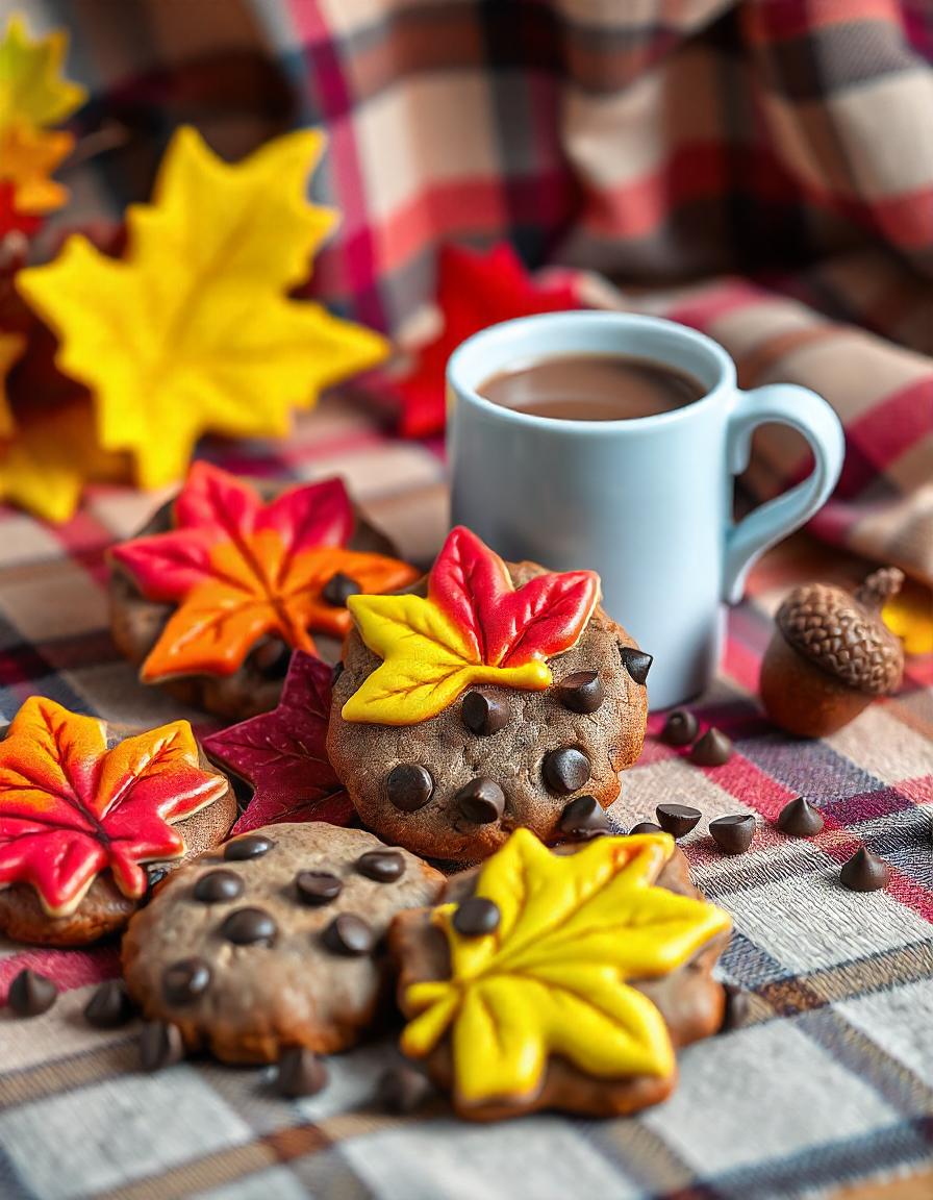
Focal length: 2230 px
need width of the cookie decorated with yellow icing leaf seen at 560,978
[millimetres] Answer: about 75 millimetres
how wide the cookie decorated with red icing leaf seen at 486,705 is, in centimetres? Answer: about 7.9 centimetres
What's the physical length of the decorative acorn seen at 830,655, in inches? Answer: about 2.0 inches
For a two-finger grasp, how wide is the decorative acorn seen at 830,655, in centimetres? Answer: about 3.6 centimetres
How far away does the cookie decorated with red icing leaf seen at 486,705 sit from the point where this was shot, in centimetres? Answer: about 53.7 centimetres
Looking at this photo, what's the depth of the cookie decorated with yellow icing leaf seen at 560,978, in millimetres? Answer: about 487 millimetres
